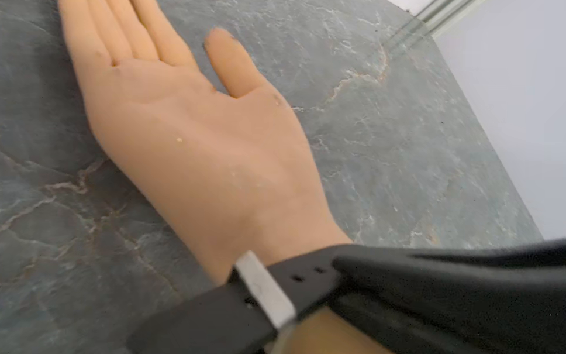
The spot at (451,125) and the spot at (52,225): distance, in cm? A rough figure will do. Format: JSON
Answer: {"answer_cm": 47}
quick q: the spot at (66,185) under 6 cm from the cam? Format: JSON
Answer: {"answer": false}
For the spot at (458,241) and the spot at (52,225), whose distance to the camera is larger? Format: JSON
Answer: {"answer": "spot at (458,241)"}
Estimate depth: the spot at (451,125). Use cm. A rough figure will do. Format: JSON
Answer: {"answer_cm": 50}
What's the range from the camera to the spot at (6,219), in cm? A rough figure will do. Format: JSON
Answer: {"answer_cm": 12}
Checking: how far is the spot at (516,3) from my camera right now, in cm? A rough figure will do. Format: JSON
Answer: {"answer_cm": 61}
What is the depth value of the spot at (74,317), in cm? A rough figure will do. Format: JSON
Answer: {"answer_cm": 12}
